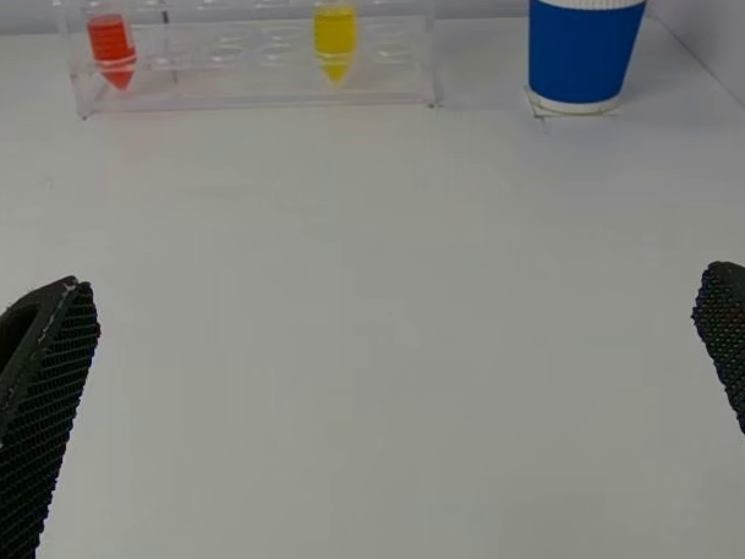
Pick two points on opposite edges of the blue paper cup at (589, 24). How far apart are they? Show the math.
True span: about 6.3 cm
Edges: (529, 24), (639, 24)
Span in pixels = 639 - 529 = 110 px
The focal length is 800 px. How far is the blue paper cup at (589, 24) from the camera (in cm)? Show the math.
Depth = focal length * true span / span in pixels = 800 * 6.3 / 110 = 45.8 cm
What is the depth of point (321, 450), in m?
0.287
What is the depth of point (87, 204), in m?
0.433
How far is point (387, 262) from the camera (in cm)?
38.0
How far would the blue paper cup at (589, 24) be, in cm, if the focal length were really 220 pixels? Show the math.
Depth = focal length * true span / span in pixels = 220 * 6.3 / 110 = 12.6 cm
